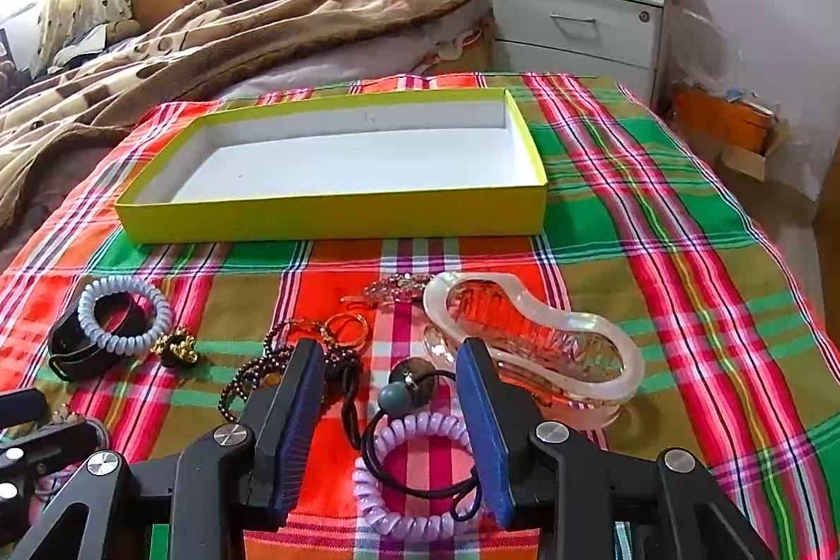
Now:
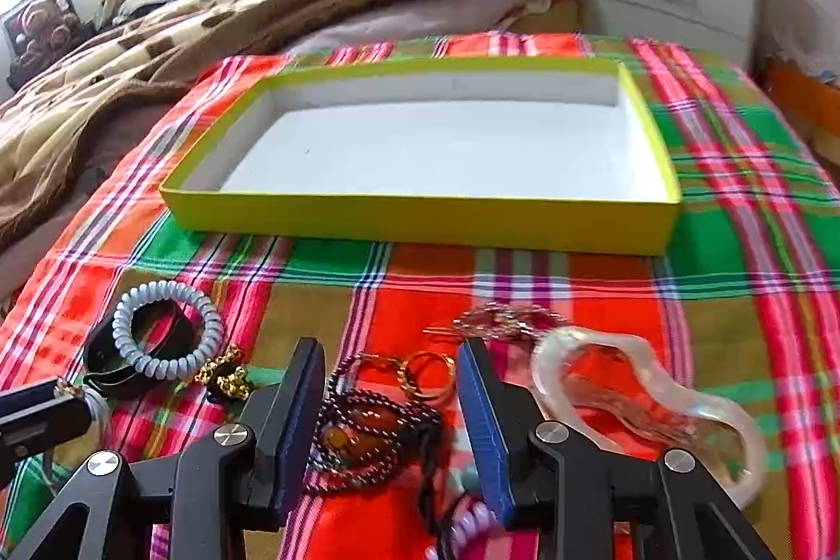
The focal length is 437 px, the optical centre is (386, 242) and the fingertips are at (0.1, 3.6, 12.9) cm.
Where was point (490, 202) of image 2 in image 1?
[392, 195]
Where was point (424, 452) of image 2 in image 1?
[345, 383]
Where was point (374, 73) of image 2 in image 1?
[296, 110]
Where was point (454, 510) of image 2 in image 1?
[375, 426]
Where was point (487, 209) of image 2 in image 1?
[390, 203]
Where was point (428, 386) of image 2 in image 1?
[347, 339]
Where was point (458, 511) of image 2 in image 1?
[378, 427]
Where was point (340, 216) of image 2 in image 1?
[270, 218]
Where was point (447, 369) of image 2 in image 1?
[363, 327]
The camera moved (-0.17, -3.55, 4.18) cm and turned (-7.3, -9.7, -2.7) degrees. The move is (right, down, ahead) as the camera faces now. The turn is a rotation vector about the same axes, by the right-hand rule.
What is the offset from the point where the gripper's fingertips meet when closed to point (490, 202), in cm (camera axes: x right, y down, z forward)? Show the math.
Same point in image 1: (392, 195)
Lens distortion: small
Without the rotation = (392, 195) rotated by (7.3, 9.7, 2.7) degrees = (472, 138)
Parallax in y = 138 - 202 = -64 px
Pixels from centre = 138 - 242 = -104 px
Depth = (focal length * move down - pixels from centre * move ahead) / parallax = (437 * (-3.55) - (-104) * 4.18) / (-64) = (-1551.35 - (-434.72)) / (-64) = -1116.63 / (-64) = 17.4 cm
Right of the camera = (x - centre x) * depth / focal length = (490 - 386) * 17.4 / 437 = 4.1 cm
Down from the camera = (y - centre y) * depth / focal length = (202 - 242) * 17.4 / 437 = -1.6 cm
From the fingertips = (right, down, depth) - fingertips = (4.1, -1.6, 17.4) - (0.1, 3.6, 12.9) = (4.0, -5.2, 4.5) cm
Is that point where the fingertips would close? no
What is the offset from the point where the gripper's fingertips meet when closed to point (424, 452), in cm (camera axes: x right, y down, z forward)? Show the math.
Same point in image 1: (345, 383)
Lens distortion: too large to triangulate
Depth by eye: about 13.3 cm
Right of the camera: about 1.3 cm
Down from the camera: about 7.0 cm
From the fingertips = (right, down, depth) - fingertips = (1.3, 7.0, 13.3) - (0.1, 3.6, 12.9) = (1.2, 3.4, 0.4) cm
Is that point where the fingertips would close? no
